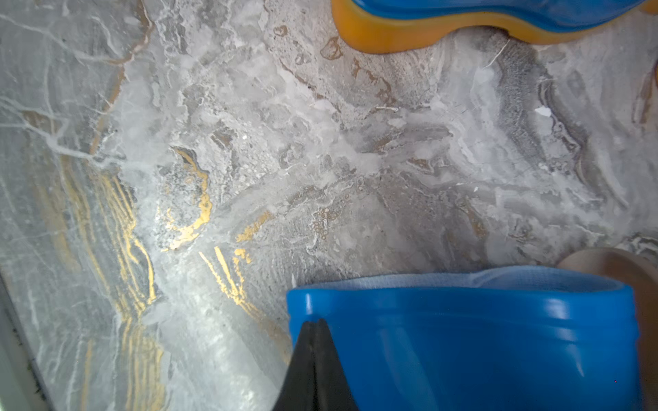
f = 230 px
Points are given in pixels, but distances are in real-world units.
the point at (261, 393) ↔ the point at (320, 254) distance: 73 millimetres.
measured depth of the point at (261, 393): 120 millimetres.
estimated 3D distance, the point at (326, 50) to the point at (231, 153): 86 millimetres.
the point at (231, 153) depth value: 132 millimetres.
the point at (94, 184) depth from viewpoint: 122 millimetres.
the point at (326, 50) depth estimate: 147 millimetres.
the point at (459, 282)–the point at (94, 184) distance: 211 millimetres.
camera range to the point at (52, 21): 129 millimetres.
